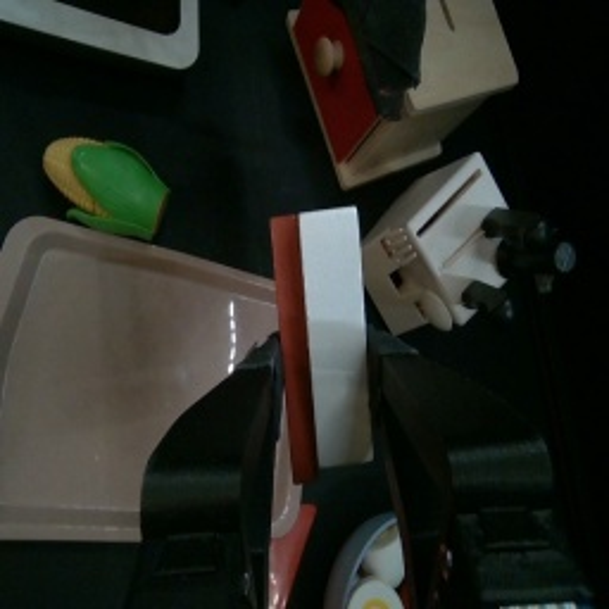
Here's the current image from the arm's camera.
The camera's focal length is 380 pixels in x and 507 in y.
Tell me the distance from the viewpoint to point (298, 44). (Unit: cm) About 38.9 centimeters
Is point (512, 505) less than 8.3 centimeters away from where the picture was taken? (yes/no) Yes
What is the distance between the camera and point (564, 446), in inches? About 19.8 inches
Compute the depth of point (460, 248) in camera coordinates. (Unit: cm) About 30.9 centimeters
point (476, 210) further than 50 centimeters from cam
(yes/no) No
